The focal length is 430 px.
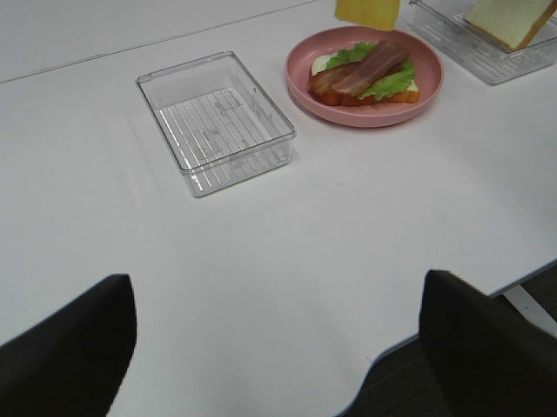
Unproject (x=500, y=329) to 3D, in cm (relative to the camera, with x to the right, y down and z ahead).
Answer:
(4.4, 2.8, 8.6)

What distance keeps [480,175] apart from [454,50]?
24.0 centimetres

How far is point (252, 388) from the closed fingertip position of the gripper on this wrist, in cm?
25.2

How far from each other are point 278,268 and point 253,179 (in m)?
0.121

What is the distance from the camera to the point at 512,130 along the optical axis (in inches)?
20.59

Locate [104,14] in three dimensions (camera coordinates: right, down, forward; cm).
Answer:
(-29.9, -30.6, 75.6)

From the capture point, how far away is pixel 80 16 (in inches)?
29.73

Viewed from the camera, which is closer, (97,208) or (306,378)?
(306,378)

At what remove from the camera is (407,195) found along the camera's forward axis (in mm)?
462

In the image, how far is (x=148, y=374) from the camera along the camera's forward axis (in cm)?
35.0

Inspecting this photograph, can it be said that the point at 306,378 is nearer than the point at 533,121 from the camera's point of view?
Yes

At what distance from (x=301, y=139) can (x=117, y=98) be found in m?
0.267

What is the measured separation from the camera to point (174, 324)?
377mm

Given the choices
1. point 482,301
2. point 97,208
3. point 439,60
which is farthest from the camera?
point 439,60

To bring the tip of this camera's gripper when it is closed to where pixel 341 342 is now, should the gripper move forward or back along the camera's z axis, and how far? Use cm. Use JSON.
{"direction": "forward", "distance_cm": 24.0}

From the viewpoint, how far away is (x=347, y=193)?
0.469 metres

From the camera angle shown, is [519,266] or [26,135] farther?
[26,135]

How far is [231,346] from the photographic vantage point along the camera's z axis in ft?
1.187

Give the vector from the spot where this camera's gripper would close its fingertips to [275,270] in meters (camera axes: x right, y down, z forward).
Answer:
(-0.001, 0.046, 0.287)

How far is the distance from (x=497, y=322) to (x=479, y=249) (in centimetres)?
36.0

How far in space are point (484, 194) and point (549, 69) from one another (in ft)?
0.889

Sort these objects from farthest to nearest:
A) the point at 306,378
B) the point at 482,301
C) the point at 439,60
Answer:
the point at 439,60
the point at 306,378
the point at 482,301

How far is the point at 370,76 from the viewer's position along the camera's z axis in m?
0.545

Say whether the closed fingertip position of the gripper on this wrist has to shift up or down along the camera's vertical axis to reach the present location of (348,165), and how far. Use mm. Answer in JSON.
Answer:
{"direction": "up", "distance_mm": 59}

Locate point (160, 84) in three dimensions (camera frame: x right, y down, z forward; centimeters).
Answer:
(-15.0, -13.6, 55.9)

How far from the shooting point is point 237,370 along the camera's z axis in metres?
0.349

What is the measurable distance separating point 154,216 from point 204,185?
0.062 m
